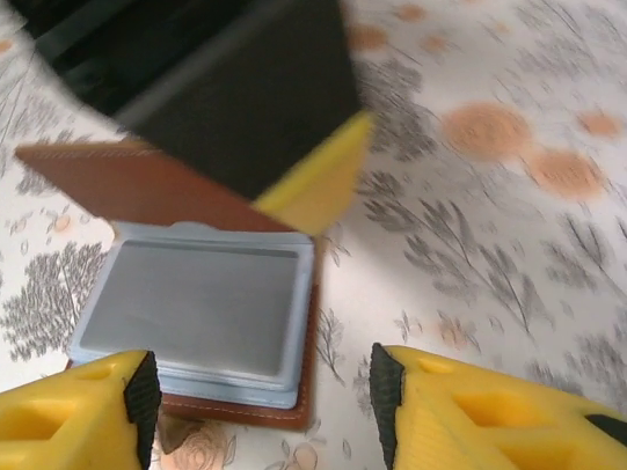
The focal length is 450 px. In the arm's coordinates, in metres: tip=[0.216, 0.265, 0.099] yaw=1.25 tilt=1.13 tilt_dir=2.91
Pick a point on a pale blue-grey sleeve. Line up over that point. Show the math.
Pale blue-grey sleeve: at (198, 307)
Spot straight below the gripper: (307, 449)
Error right in the image ~ -0.040 m
Error up in the image ~ 0.053 m
Image right, in the arm's axes = (cos(yaw), sin(yaw)) = (cos(1.25), sin(1.25)) = (0.315, 0.949)
Image up, in the arm's axes = (-sin(yaw), cos(yaw)) = (-0.949, 0.315)
Move = error right * image right + error up * image up = -0.040 * (0.315, 0.949) + 0.053 * (-0.949, 0.315) = (-0.063, -0.021) m
Target = tip + move = (0.216, 0.265) + (-0.063, -0.021) = (0.153, 0.244) m
Distance to move = sqrt((-0.063)**2 + (-0.021)**2) = 0.066 m
Lined up before moving (within 0.02 m)? 0.066 >= 0.02, so no
